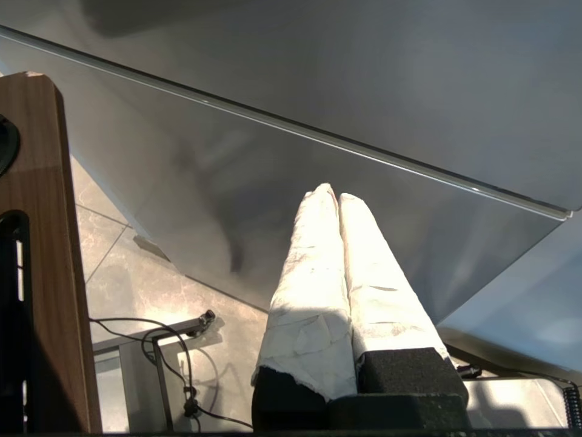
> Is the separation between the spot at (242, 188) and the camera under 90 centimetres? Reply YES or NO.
YES.
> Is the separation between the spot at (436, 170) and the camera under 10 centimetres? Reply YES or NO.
NO.
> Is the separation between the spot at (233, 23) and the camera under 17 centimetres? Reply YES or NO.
NO.
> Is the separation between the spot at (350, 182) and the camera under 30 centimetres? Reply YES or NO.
NO.
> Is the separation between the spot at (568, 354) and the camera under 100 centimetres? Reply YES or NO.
YES.
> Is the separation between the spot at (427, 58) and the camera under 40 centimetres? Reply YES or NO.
YES.
